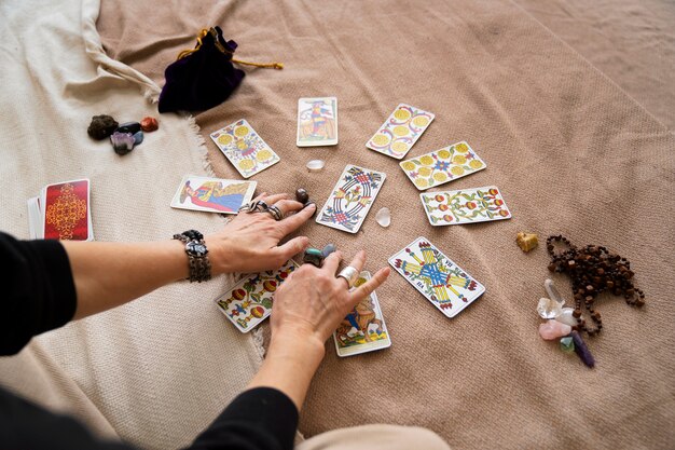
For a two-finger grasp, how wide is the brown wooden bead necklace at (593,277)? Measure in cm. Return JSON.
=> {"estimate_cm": 15.0}
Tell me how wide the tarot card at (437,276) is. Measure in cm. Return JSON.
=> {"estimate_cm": 5.8}
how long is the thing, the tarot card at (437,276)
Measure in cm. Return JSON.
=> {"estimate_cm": 11.4}
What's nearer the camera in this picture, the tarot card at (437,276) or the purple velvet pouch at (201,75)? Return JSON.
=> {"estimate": "tarot card"}
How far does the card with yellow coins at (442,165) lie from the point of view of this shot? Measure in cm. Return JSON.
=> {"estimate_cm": 90.6}
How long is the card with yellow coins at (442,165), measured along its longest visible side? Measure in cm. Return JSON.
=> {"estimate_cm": 11.3}
